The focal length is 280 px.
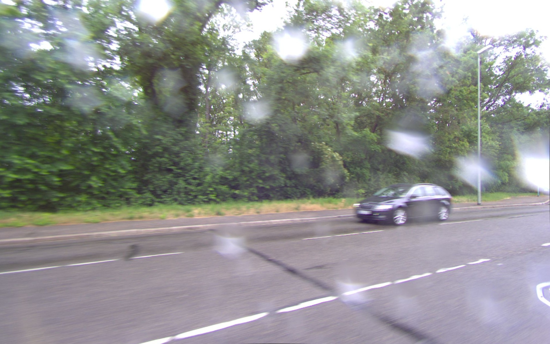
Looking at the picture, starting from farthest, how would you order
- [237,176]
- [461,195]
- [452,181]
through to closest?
1. [452,181]
2. [461,195]
3. [237,176]

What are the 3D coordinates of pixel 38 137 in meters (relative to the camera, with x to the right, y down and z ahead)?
(-8.60, -1.27, 10.19)

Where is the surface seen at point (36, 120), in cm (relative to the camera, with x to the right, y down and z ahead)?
(-838, -180, 982)

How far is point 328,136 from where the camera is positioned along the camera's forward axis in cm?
1933

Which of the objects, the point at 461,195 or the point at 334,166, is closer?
the point at 334,166

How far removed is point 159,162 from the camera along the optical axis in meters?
13.2

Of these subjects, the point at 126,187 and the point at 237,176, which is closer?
the point at 126,187

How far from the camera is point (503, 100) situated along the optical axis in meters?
32.2

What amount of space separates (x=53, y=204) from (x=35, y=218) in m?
1.50

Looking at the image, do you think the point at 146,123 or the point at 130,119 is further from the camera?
the point at 146,123

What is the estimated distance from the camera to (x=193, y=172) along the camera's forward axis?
14.1 meters

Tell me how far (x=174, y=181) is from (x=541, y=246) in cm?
1274

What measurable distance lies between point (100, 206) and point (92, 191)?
219 centimetres

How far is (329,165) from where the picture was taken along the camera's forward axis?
17.5 metres

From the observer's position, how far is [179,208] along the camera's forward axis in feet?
35.2

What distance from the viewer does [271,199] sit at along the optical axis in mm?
13316

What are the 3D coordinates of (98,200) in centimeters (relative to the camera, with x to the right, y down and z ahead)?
(-642, 90, 1012)

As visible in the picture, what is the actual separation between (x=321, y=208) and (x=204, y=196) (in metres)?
5.76

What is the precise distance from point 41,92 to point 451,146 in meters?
29.9

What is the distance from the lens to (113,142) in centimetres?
1113

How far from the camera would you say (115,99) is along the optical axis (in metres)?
11.3

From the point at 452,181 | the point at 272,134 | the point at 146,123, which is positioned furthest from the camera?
the point at 452,181

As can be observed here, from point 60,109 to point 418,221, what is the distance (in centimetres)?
1322
